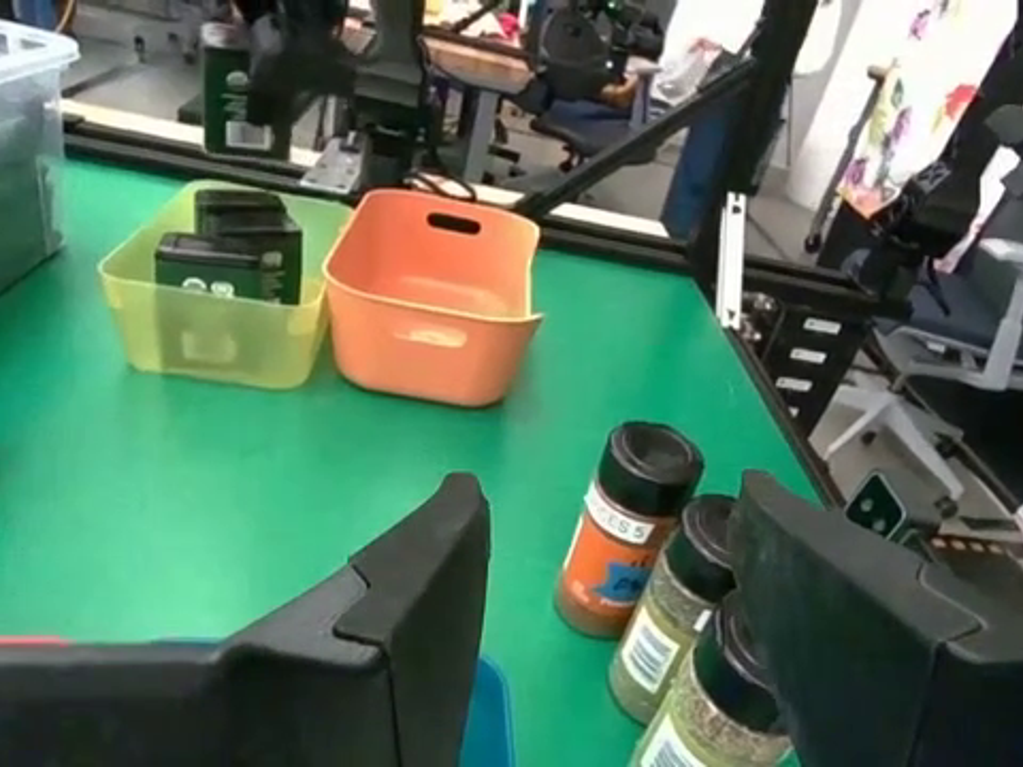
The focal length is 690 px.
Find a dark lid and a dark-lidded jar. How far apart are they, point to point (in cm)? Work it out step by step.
Dark lid: at (653, 459), depth ≈ 30.3 cm
Dark-lidded jar: at (691, 582), depth ≈ 26.7 cm
Difference in the image plane ≈ 4.5 cm
Depth difference = 30.3 − 26.7 = 3.6 cm
Total distance = √(difference in the image plane² + depth difference²) = √(4.5² + 3.6²) = 5.8 cm
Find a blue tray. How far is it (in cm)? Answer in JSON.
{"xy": [497, 714], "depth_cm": 23.3}
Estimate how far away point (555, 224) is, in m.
0.808
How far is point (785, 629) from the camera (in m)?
0.086
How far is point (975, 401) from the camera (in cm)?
252.3
